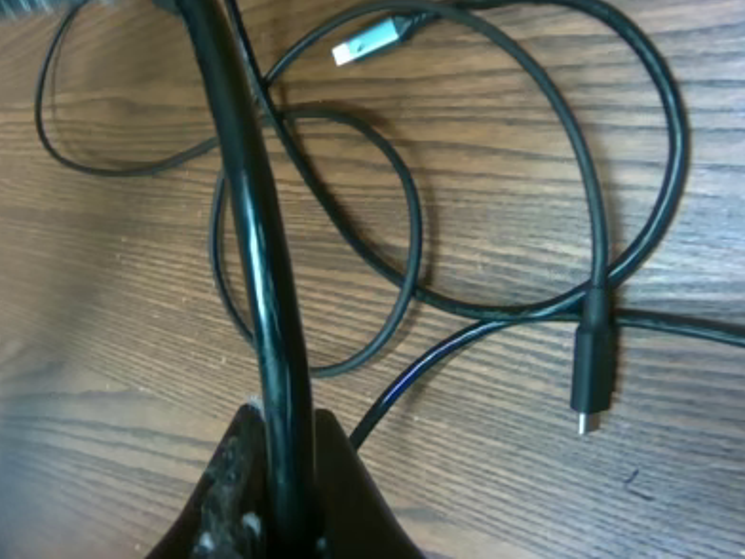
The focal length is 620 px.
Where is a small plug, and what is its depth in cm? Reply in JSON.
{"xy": [593, 379], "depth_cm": 17.3}
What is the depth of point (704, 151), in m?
0.163
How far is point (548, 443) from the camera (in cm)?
18.8
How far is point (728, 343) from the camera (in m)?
0.158
